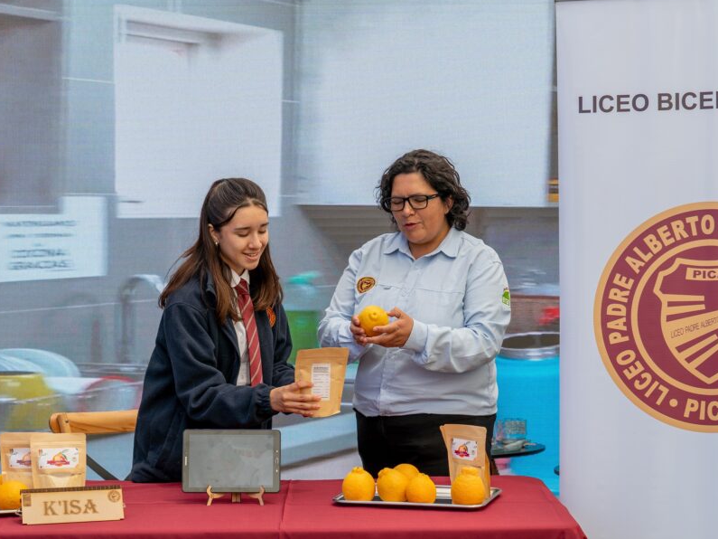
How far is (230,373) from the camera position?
2.32 meters

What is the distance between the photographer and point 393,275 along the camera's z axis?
108 inches

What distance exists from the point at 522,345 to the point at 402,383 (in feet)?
5.34

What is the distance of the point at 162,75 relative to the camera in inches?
159

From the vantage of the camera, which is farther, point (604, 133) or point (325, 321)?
point (325, 321)

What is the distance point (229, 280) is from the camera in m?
2.36

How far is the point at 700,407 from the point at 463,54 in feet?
7.18

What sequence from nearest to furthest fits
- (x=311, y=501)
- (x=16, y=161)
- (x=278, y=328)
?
(x=311, y=501) → (x=278, y=328) → (x=16, y=161)

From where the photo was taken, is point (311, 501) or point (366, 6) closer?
point (311, 501)

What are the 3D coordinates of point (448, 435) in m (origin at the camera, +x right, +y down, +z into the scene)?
(0.19, 0.36, 2.14)

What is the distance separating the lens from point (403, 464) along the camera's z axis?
2392 millimetres

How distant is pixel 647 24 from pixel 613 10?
0.08 meters

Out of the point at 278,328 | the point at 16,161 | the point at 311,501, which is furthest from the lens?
the point at 16,161

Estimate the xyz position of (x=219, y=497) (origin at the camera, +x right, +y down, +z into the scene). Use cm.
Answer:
(-30, 49, 214)

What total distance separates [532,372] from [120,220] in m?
1.81

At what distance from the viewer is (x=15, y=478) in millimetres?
2079

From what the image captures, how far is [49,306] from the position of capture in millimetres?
4063

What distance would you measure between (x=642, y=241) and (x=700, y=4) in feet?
1.79

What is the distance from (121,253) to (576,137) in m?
2.34

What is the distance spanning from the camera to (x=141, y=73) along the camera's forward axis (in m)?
4.03

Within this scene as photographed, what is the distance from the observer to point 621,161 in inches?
88.6

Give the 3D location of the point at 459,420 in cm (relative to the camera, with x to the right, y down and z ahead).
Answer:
(26, 39, 261)

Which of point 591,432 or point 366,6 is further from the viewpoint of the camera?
point 366,6
